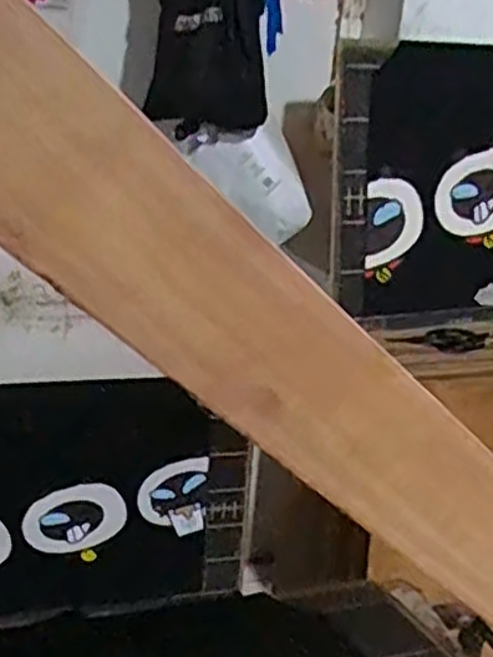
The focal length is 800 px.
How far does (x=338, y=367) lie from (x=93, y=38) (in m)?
1.663

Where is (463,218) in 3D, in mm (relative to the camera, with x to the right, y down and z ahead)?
(481, -241, 1827)

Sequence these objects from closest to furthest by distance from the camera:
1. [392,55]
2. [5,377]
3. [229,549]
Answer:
1. [392,55]
2. [5,377]
3. [229,549]

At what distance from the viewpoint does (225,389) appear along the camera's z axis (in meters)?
0.194

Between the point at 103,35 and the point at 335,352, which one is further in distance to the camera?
the point at 103,35

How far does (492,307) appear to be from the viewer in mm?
1925

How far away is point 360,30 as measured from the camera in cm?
181.2

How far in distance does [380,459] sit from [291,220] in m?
1.533

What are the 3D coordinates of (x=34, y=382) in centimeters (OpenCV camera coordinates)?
(-50.9, 12.8, 189.3)

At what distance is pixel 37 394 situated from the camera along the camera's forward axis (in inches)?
74.37

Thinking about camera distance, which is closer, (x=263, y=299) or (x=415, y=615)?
(x=263, y=299)

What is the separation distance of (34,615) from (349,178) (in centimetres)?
126.3

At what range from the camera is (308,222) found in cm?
173.1

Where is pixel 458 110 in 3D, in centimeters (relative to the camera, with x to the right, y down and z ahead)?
(44.2, -45.3, 173.2)

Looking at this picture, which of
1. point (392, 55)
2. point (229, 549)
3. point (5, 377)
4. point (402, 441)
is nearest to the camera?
point (402, 441)

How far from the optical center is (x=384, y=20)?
1.823 metres

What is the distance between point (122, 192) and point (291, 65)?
1.617 metres

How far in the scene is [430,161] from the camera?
1.739 m

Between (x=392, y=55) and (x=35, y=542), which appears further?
(x=35, y=542)

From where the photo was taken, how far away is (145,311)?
18.2 centimetres

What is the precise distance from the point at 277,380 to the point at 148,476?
180.7cm

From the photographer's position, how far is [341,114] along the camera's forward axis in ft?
5.498

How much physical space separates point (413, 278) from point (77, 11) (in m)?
0.908
